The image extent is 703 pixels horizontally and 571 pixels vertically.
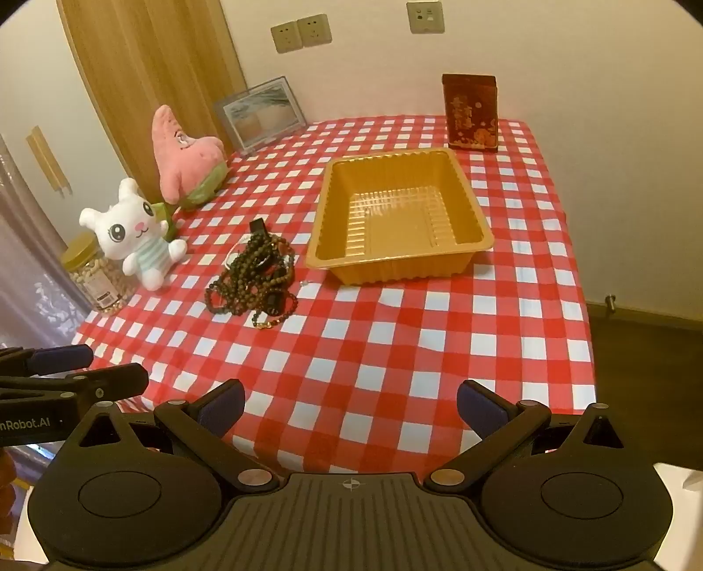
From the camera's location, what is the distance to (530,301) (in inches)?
13.37

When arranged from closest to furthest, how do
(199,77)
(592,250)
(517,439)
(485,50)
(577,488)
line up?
(577,488) → (517,439) → (485,50) → (199,77) → (592,250)

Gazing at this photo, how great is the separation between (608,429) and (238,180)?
79.0 centimetres

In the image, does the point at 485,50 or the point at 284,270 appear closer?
the point at 284,270

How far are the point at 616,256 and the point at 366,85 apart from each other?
3.210 ft

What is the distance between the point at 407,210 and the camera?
0.492 m

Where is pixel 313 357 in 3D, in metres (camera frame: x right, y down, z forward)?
(-0.039, 0.057, 0.351)

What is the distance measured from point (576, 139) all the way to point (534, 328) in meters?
0.705

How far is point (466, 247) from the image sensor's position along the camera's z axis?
33.4 centimetres

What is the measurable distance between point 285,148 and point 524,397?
0.774 m

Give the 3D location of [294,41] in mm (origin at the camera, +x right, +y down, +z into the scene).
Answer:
(-152, -716, 674)

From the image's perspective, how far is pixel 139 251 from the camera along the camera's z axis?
1.456ft

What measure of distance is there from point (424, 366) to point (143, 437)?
27.9 cm

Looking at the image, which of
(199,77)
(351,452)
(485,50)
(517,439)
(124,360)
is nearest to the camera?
(517,439)

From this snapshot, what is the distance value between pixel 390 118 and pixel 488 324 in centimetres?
68.7

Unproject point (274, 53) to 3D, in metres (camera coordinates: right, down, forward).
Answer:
(-0.214, -0.709, 0.714)

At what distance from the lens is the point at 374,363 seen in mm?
332

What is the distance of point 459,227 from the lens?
0.414 m

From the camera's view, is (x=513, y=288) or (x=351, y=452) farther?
(x=513, y=288)

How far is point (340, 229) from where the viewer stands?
1.507 ft

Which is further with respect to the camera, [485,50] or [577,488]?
[485,50]

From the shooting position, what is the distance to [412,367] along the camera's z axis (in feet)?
1.051

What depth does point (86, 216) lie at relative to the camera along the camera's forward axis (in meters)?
0.381
